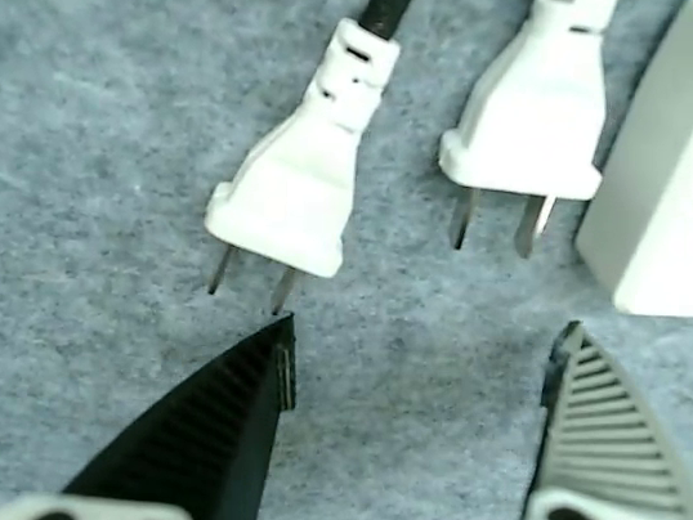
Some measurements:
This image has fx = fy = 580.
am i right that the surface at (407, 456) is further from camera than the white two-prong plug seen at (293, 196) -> yes
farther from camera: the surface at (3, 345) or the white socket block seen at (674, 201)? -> the surface at (3, 345)
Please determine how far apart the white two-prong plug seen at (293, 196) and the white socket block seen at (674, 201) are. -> about 0.056 m
